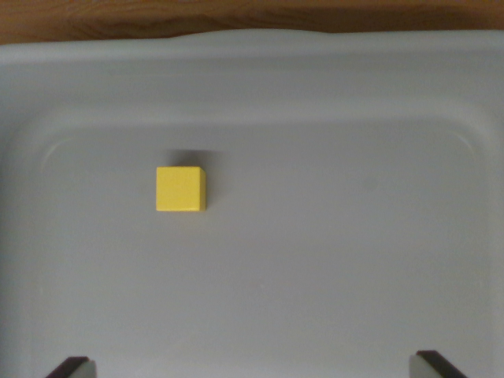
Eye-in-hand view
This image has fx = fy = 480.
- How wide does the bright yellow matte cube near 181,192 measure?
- 1.9 in
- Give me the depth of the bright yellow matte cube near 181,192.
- 18.8 in
